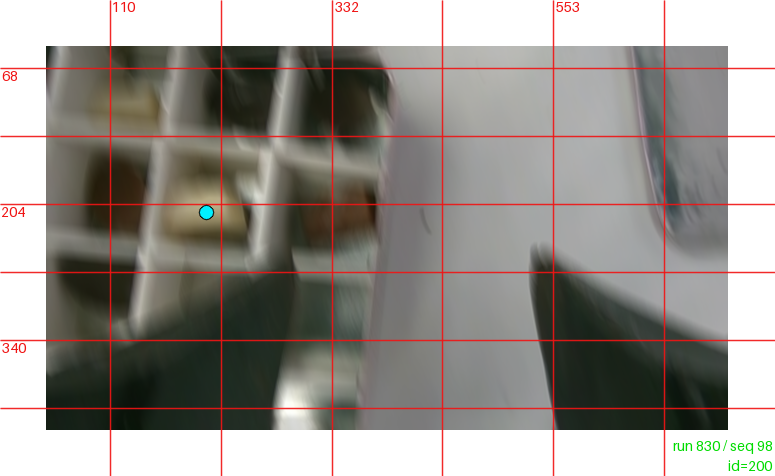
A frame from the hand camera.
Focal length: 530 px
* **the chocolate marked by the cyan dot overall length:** 3 cm.
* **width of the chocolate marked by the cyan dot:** 2 cm.
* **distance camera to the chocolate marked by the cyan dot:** 21 cm.
